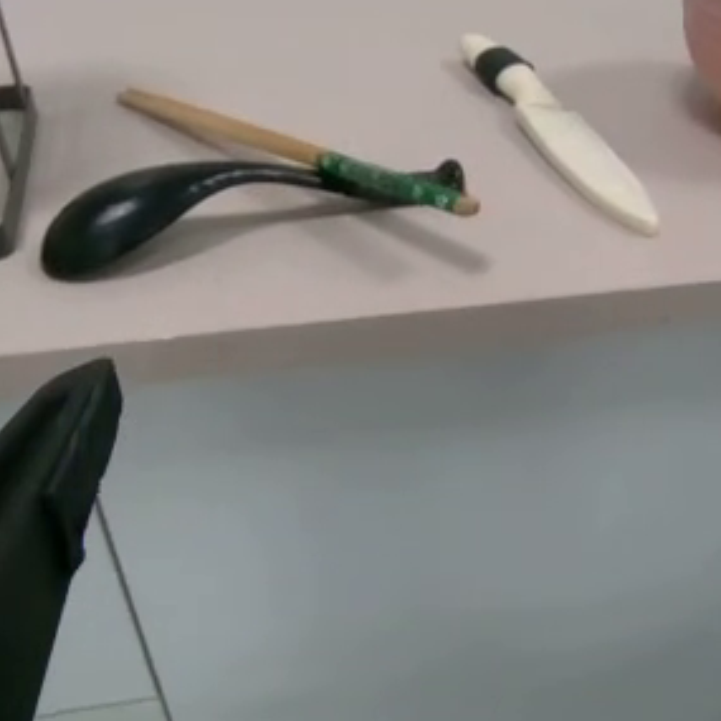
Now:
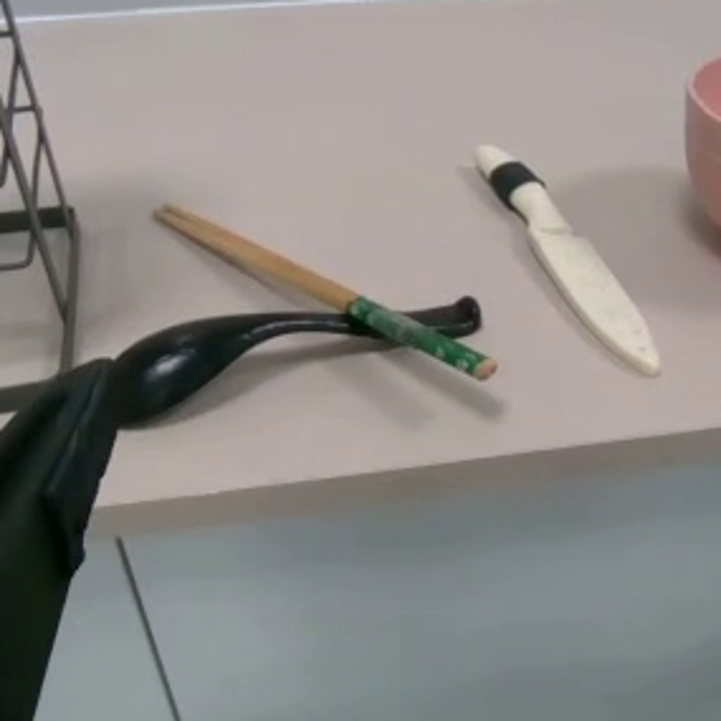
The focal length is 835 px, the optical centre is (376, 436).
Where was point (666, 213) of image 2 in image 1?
[666, 98]
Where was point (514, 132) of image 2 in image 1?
[502, 31]
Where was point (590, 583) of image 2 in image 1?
[583, 476]
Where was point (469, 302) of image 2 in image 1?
[451, 165]
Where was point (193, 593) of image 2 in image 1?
[151, 472]
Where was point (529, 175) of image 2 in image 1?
[516, 58]
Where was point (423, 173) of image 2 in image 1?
[405, 63]
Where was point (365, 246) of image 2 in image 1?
[342, 124]
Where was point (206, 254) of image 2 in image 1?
[170, 130]
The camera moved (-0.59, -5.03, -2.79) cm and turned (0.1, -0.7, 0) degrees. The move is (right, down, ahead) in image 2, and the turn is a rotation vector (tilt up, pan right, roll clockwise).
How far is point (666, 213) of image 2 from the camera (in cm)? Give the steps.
Same point in image 1: (666, 98)
Lens distortion: small
Without the rotation = (666, 98) rotated by (-0.1, 0.7, 0) degrees = (677, 98)
Disparity in y = 98 - 213 = -115 px
Pixels from centre = 98 - 436 = -338 px
Depth = (focal length × move down - pixels from centre × move ahead) / disparity = (835 × (-5.03) - (-338) × (-2.79)) / (-115) = (-4200.05 - 943.02) / (-115) = -5143.07 / (-115) = 44.7 cm
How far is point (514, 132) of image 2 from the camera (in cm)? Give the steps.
Same point in image 1: (502, 31)
Lens distortion: small
Without the rotation = (502, 31) rotated by (-0.1, 0.7, 0) degrees = (512, 32)
Disparity in y = 32 - 132 = -100 px
Pixels from centre = 32 - 436 = -404 px
Depth = (focal length × move down - pixels from centre × move ahead) / disparity = (835 × (-5.03) - (-404) × (-2.79)) / (-100) = (-4200.05 - 1127.16) / (-100) = -5327.21 / (-100) = 53.3 cm
